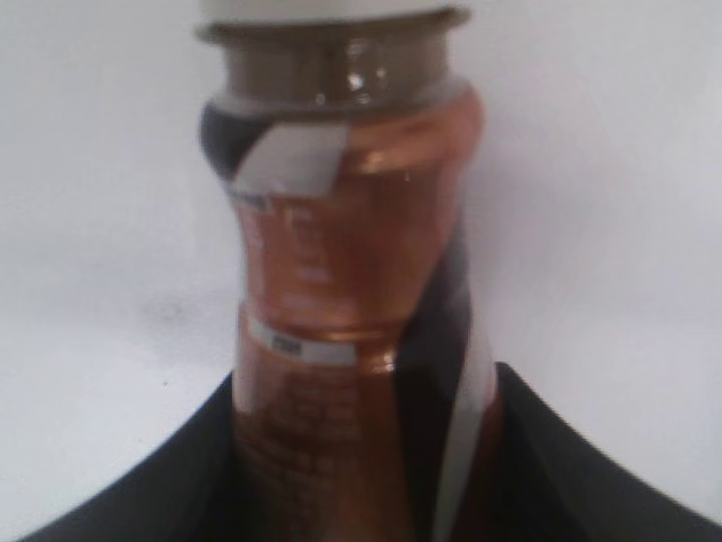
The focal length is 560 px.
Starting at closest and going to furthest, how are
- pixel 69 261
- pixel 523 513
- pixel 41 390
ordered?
pixel 523 513
pixel 69 261
pixel 41 390

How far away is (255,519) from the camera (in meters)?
0.084

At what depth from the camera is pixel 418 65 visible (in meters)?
0.094

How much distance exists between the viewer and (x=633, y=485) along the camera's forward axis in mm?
75

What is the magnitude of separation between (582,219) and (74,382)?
12.2 centimetres

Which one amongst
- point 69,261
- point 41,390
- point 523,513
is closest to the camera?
point 523,513

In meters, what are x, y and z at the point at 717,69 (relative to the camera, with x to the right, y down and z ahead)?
(0.061, -0.034, 0.095)

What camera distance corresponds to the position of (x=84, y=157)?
0.105m

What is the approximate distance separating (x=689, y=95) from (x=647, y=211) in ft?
0.075

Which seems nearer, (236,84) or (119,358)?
(236,84)

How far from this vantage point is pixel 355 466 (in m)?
0.076

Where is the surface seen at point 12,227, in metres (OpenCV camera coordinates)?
(-0.070, -0.009, 0.114)

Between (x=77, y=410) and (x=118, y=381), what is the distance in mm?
16

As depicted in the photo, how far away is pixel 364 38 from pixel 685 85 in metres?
0.056

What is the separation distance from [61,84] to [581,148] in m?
0.093

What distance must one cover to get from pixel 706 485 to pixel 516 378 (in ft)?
0.314

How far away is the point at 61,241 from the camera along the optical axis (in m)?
0.116

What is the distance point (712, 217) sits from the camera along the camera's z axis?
0.366ft

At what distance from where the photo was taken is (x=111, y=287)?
0.401 feet

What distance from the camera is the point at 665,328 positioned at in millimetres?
128

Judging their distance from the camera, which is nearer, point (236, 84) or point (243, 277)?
point (236, 84)

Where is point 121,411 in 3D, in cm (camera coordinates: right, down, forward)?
(-6.0, 3.5, 14.5)

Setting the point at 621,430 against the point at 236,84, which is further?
the point at 621,430
